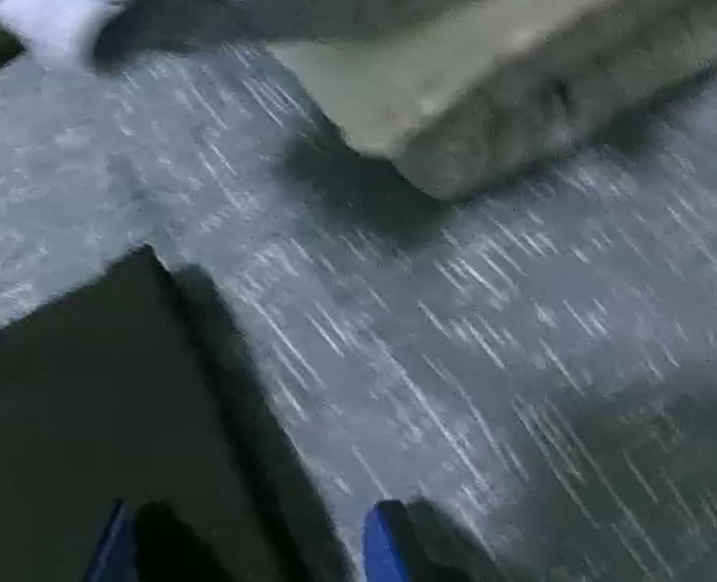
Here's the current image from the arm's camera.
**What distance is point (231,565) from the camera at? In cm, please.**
12.7cm

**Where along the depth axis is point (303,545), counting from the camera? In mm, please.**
135mm

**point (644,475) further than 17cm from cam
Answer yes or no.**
no

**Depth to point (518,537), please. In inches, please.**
5.0in

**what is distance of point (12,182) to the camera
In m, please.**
0.233m

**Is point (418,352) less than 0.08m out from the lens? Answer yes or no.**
no

